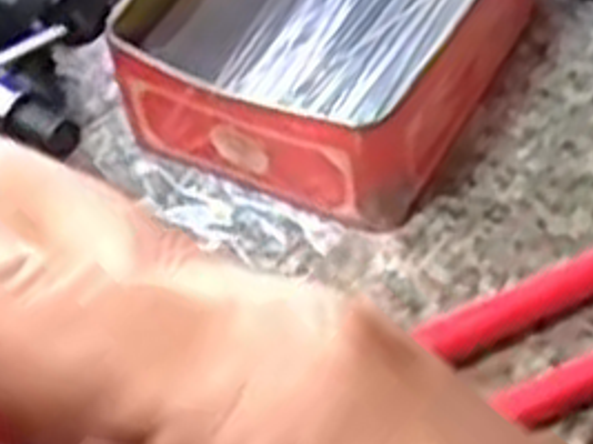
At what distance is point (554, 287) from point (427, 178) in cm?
5.4

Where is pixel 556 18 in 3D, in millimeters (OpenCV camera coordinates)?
(89, -70, 519)

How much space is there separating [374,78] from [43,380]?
0.320 m

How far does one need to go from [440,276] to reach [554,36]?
10.8cm

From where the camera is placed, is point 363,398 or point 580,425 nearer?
point 363,398

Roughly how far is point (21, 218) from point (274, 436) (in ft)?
0.147

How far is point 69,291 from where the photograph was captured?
6.63 inches

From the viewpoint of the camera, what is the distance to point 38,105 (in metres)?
0.419

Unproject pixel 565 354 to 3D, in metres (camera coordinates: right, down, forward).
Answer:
(0.077, 0.038, 0.435)

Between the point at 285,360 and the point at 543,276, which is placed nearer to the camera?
the point at 285,360

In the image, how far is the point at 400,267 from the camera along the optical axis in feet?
1.513

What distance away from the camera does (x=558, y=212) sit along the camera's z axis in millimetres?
465

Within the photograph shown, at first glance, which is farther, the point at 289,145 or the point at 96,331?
the point at 289,145

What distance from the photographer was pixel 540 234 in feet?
1.512

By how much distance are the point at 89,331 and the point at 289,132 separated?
0.929 ft

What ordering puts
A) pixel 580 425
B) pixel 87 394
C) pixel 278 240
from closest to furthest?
pixel 87 394
pixel 580 425
pixel 278 240

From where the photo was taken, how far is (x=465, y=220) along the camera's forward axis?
1.529ft

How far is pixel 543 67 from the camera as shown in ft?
1.650

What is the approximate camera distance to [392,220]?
46.9 cm

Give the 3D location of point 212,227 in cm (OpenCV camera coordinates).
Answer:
(-2.5, 0.2, 47.6)

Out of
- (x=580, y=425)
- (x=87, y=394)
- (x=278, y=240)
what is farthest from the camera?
(x=278, y=240)

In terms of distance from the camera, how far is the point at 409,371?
177 millimetres

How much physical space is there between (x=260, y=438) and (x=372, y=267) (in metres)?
0.296
